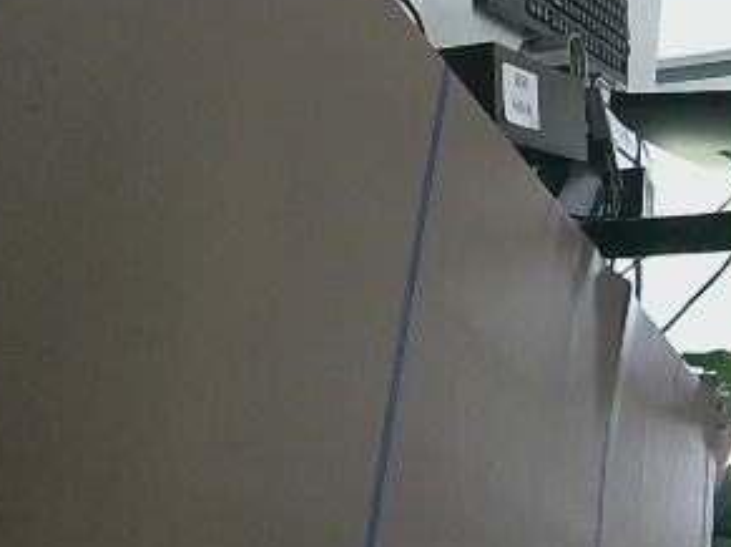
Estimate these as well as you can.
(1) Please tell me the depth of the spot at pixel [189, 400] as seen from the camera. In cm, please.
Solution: 52.6cm.
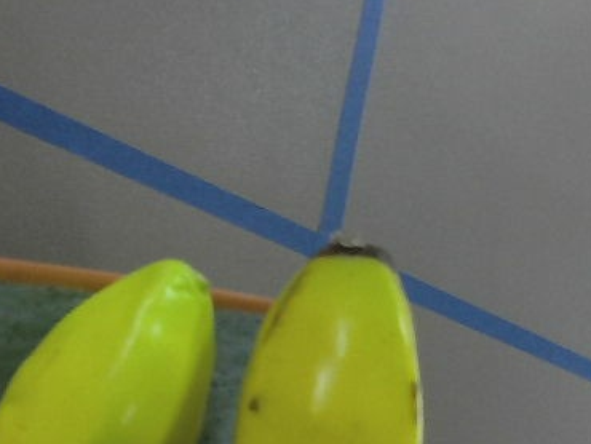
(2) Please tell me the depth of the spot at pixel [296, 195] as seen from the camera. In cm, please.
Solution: 27.0cm.
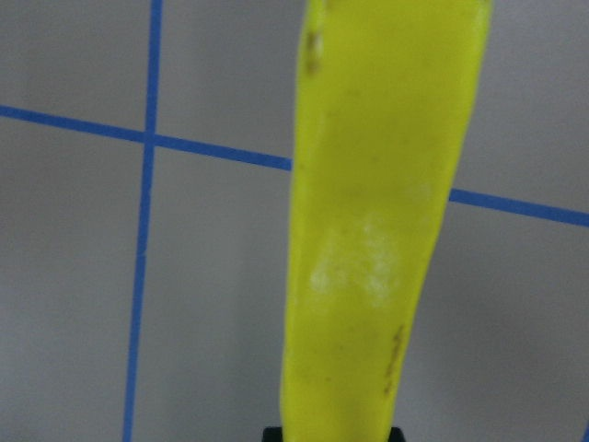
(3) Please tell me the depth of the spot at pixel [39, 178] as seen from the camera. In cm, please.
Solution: 39.2cm.
